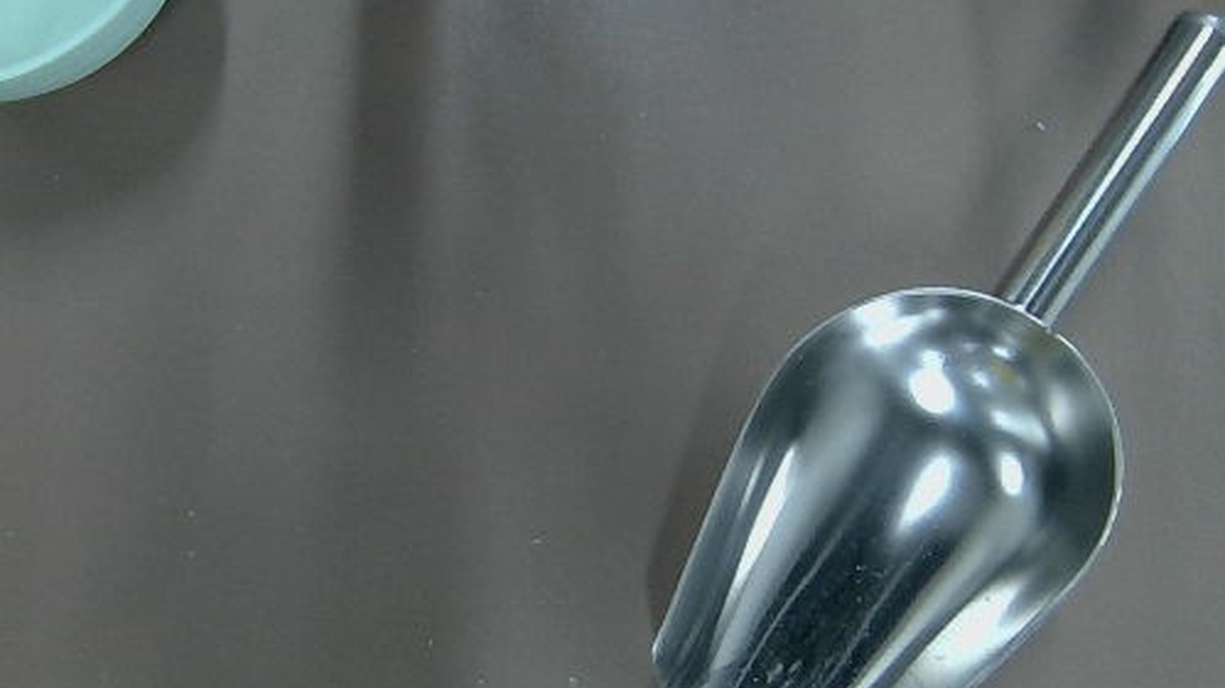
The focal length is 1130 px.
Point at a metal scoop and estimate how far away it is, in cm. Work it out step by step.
Pixel: (921, 482)
Edges: (885, 297), (1110, 523)
Span in the image = √((1110 - 885)² + (523 - 297)²) = 319 px
Real span ≈ 8.3 cm
Distance = focal length × real span / span in the image = 1130 × 8.3 / 319 = 29.4 cm
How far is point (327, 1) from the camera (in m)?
0.37
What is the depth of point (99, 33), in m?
0.32
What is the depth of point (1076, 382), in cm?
29.9
